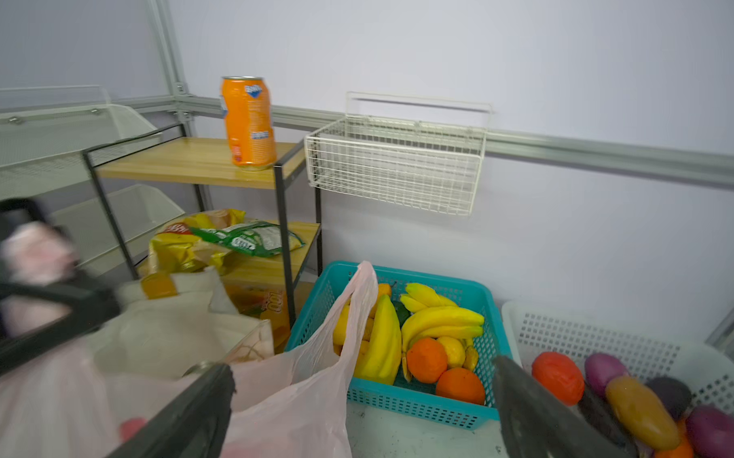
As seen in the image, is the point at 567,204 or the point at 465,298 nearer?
the point at 567,204

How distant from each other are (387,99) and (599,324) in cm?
55.1

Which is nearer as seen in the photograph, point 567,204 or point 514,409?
point 514,409

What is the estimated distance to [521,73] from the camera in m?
0.421

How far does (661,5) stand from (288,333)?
70.8 cm

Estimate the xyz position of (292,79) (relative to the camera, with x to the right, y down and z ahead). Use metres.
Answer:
(-0.158, -0.295, 0.559)

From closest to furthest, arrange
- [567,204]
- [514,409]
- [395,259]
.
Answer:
[514,409] < [567,204] < [395,259]

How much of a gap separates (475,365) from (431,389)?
0.088 metres

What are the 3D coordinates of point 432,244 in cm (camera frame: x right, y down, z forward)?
(14.6, 3.1, 62.1)

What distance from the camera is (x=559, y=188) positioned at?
0.480 meters

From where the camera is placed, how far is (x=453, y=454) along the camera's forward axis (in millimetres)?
423

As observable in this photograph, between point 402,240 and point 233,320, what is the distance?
16.02 inches

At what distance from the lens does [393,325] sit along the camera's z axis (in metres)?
0.476

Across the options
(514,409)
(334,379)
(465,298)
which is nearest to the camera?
(514,409)

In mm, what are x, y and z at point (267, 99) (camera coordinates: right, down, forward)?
(-136, -166, 362)

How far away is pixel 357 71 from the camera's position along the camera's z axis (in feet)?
1.654

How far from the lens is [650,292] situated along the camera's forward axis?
1.650 ft

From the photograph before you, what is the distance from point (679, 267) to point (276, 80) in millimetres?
809

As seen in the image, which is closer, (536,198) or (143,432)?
(143,432)

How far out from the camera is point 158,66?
0.628 metres

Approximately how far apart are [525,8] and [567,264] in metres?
0.416

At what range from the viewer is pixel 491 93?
1.463 ft

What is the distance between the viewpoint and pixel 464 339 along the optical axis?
53.3 centimetres
